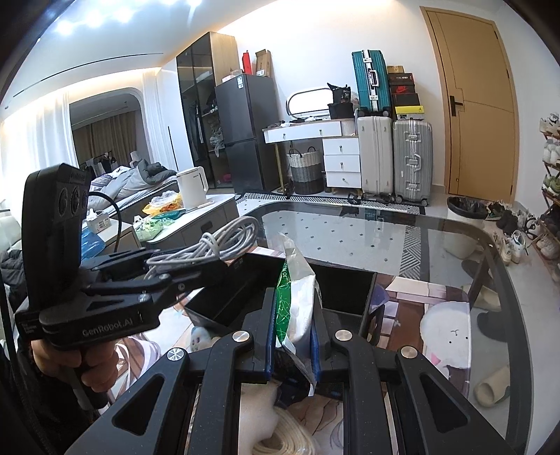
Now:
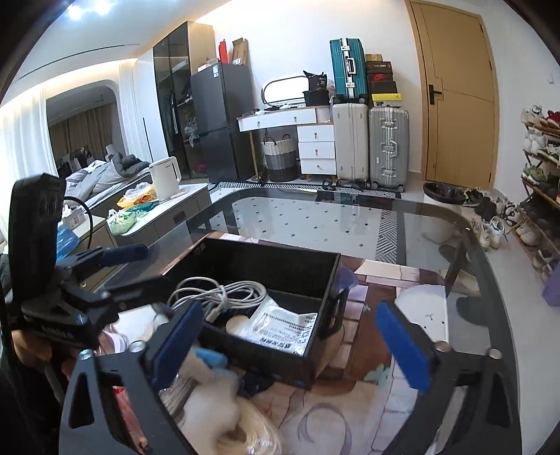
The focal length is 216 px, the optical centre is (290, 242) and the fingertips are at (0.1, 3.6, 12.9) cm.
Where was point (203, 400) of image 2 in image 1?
[245, 409]
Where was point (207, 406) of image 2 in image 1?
[248, 415]
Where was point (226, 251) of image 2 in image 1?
[265, 266]
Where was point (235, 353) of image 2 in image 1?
[276, 365]
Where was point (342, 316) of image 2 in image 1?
[379, 332]
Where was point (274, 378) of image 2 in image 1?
[310, 389]
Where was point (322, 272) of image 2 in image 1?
[359, 289]
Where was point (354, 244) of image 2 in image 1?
[379, 259]
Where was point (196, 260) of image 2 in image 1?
[234, 274]
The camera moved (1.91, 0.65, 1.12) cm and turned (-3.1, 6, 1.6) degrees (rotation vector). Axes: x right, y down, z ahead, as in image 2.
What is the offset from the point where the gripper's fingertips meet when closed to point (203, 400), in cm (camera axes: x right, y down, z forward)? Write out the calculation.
Match in image 1: (245, 409)
Lens distortion: too large to triangulate
Estimated depth ≈ 11.2 cm
Right of the camera ≈ -6.1 cm
Down from the camera ≈ 11.1 cm
Offset = (right, down, depth) - fingertips = (-6.1, 11.1, 11.2) - (0.1, 3.6, 12.9) = (-6.2, 7.5, -1.7) cm
Between the fingers? no
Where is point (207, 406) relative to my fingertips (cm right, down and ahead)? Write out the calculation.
Match in image 1: (248, 415)
Lens distortion: too large to triangulate
Estimated depth ≈ 10.9 cm
Right of the camera ≈ -5.8 cm
Down from the camera ≈ 11.4 cm
Offset = (right, down, depth) - fingertips = (-5.8, 11.4, 10.9) - (0.1, 3.6, 12.9) = (-5.9, 7.8, -2.0) cm
Between the fingers? no
